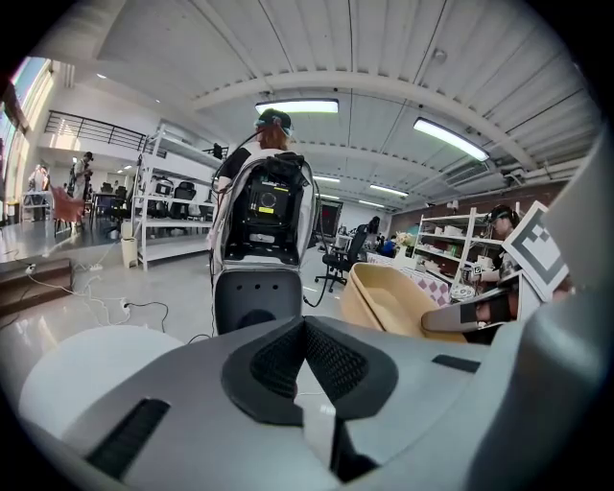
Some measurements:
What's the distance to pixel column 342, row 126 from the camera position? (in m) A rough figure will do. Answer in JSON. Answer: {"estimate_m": 2.1}
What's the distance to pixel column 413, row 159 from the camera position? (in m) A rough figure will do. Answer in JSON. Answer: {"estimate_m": 2.4}
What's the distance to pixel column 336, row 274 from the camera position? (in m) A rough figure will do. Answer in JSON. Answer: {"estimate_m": 2.4}
